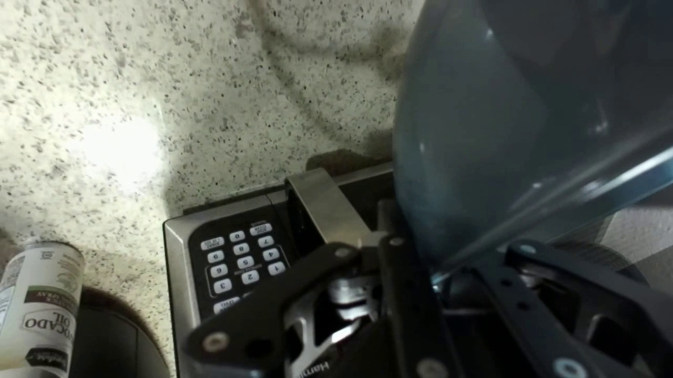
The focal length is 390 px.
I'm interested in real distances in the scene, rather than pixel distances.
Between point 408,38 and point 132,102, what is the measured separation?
0.233 metres

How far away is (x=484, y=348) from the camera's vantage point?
8.5cm

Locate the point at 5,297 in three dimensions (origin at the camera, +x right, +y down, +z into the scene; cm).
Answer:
(-23.1, 7.5, 26.7)

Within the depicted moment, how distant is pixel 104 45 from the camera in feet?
0.840

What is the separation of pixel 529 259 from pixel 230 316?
8.9 cm

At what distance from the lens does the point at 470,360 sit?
82 millimetres

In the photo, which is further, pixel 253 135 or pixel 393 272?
pixel 253 135

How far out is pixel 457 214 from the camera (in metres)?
0.119

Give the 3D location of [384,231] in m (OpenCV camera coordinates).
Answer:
(0.016, 0.015, 0.139)

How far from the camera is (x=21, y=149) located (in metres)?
0.270

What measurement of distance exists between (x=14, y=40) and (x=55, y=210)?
12.8 centimetres

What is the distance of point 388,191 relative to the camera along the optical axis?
337 millimetres

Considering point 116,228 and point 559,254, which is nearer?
point 559,254

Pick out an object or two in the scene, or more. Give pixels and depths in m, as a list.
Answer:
- counter [210,105]: 0.305 m

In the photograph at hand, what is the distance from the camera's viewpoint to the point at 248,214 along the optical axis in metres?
0.312

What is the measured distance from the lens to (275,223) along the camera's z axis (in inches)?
11.93

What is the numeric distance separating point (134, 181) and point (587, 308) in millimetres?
316

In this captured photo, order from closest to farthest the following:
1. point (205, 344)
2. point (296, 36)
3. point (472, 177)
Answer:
point (205, 344) → point (472, 177) → point (296, 36)
